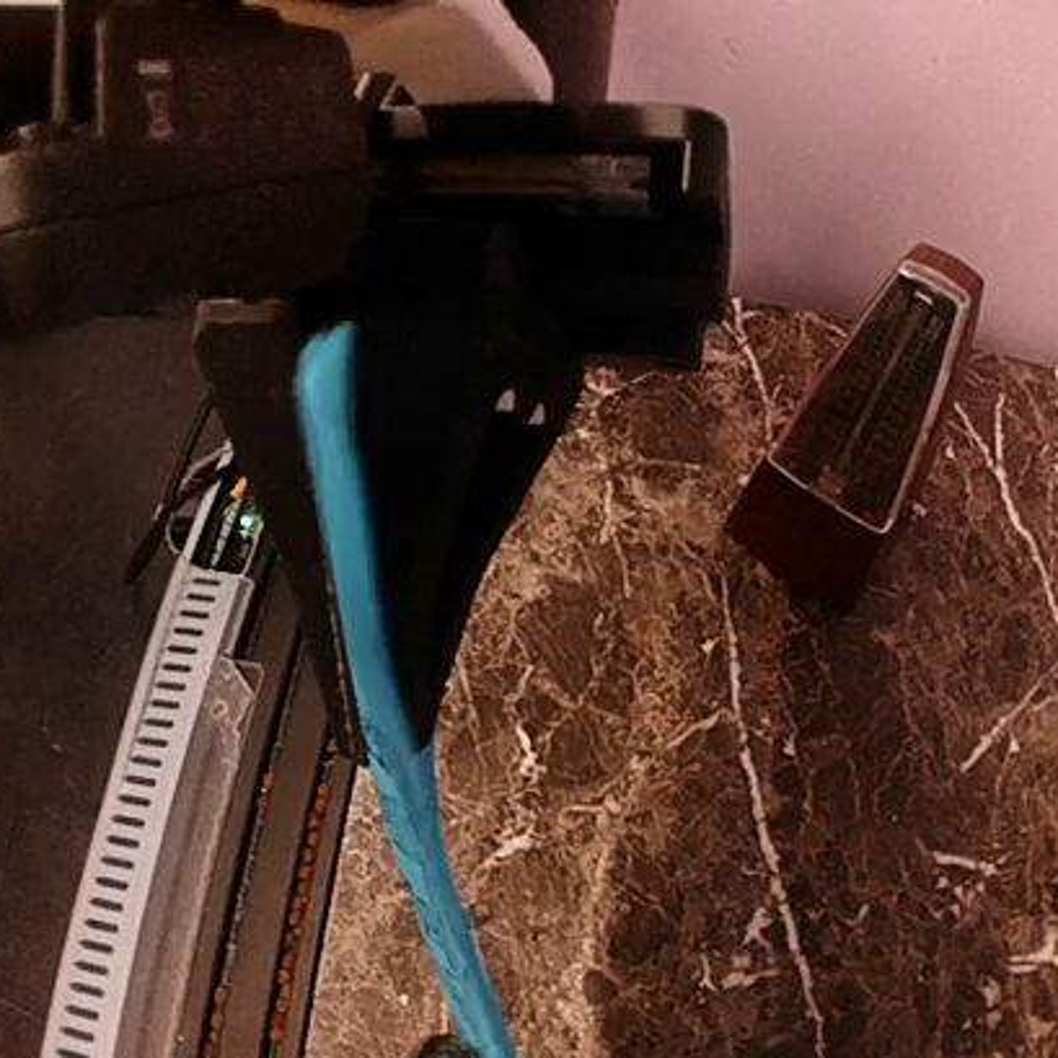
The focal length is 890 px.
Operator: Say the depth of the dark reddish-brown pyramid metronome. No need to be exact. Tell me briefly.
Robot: Roughly 429 mm from the viewpoint.
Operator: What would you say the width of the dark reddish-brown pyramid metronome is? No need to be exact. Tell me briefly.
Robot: Around 72 mm, I'd say.
